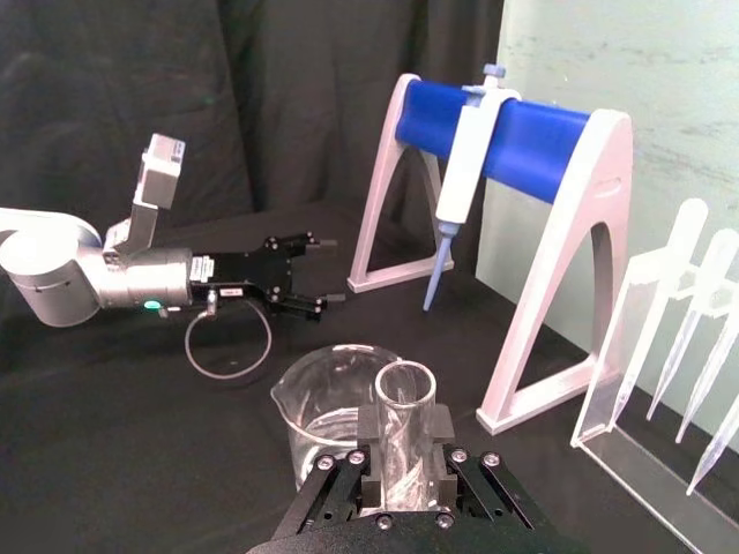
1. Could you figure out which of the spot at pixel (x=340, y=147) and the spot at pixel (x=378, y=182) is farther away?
the spot at pixel (x=340, y=147)
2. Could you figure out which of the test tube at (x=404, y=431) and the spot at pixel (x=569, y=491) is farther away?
the spot at pixel (x=569, y=491)
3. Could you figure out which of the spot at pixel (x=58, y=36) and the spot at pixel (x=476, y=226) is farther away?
the spot at pixel (x=476, y=226)
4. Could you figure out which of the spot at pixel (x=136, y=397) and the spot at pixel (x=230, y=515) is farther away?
the spot at pixel (x=136, y=397)
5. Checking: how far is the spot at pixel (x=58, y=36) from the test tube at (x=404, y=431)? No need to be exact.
about 30 inches
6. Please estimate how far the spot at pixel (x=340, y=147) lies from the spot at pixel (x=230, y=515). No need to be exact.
about 27 inches
